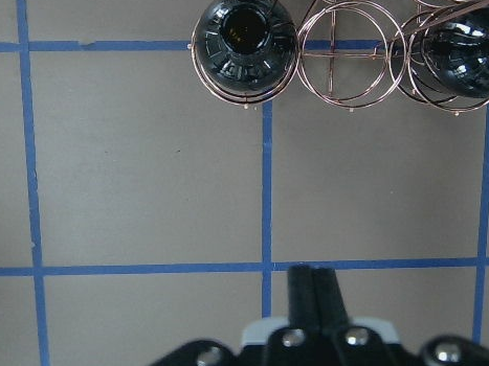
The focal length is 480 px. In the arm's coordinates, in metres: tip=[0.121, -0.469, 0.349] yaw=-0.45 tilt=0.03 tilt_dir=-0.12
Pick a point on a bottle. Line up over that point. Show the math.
Bottle: at (483, 50)
Going straight down, the gripper lands at: (276, 145)
Gap right in the picture ≈ 0.134 m
Gap up in the picture ≈ 0.089 m
Picture right, in the arm's axes = (cos(yaw), sin(yaw)) = (cos(-0.45), sin(-0.45)) = (0.900, -0.435)
Picture up, in the arm's axes = (-sin(yaw), cos(yaw)) = (0.435, 0.900)
Move = gap right * picture right + gap up * picture up = 0.134 * (0.900, -0.435) + 0.089 * (0.435, 0.900) = (0.159, 0.022) m
Goal = tip + move = (0.121, -0.469) + (0.159, 0.022) = (0.280, -0.447) m
Distance to move = sqrt(0.159^2 + 0.022^2) = 0.161 m
Lined up before the move (within 0.02 m)? 0.161 >= 0.02, so no
